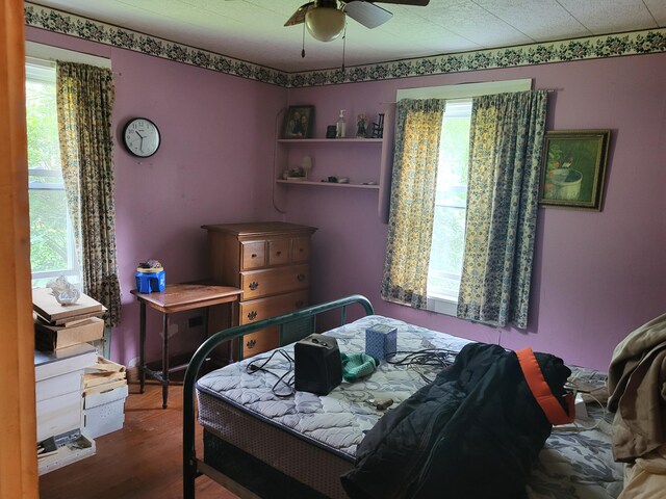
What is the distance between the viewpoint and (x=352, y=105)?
4.25 metres

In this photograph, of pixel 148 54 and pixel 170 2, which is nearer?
pixel 170 2

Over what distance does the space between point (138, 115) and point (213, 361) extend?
2.01 meters

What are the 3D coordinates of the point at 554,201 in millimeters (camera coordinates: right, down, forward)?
(1482, -324, 3254)

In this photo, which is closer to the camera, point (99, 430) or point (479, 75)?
point (99, 430)

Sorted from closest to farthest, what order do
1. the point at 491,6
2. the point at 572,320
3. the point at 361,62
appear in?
1. the point at 491,6
2. the point at 572,320
3. the point at 361,62

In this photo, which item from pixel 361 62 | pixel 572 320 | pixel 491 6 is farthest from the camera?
pixel 361 62

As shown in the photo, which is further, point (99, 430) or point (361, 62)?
point (361, 62)

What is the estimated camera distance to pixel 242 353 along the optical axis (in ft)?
12.4

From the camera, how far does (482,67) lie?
11.6 ft

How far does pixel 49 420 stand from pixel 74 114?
1892 mm

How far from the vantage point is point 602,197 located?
3.09 metres

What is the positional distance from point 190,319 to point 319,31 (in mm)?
2801

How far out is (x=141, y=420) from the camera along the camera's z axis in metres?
3.12

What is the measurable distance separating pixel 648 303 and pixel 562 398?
5.43 feet

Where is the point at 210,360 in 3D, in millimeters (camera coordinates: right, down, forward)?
(-1017, 922, 4039)

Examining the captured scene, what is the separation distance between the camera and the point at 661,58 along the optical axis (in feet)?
9.38

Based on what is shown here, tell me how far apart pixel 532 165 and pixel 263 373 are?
227 cm

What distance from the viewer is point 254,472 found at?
1979 millimetres

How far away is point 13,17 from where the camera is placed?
0.42m

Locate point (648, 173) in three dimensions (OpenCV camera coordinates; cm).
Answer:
(191, -46, 294)

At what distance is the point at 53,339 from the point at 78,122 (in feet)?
4.81

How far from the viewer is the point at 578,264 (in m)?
3.22
